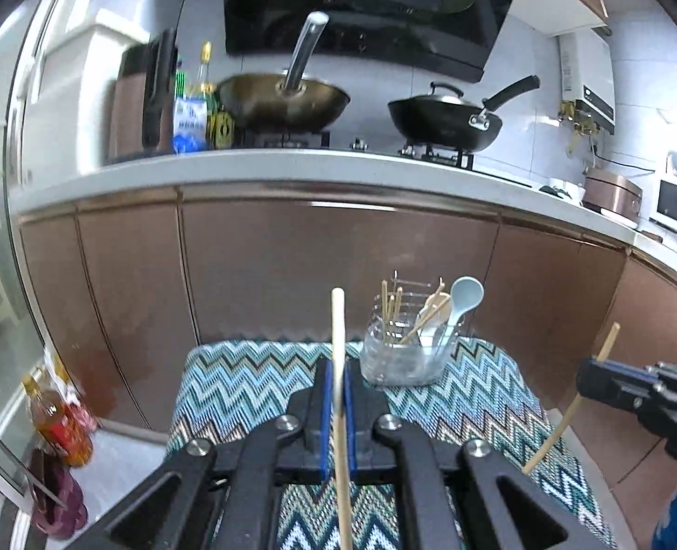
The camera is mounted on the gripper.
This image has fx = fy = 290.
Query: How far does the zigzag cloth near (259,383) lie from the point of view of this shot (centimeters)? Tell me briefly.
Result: I'd estimate 42.3 cm.
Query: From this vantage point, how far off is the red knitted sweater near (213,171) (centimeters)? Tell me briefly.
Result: I can't find the red knitted sweater in this picture.
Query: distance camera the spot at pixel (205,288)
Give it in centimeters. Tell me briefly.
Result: Maybe 47.7 cm.
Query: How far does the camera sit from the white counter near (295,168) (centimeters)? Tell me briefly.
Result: About 40.4 cm.
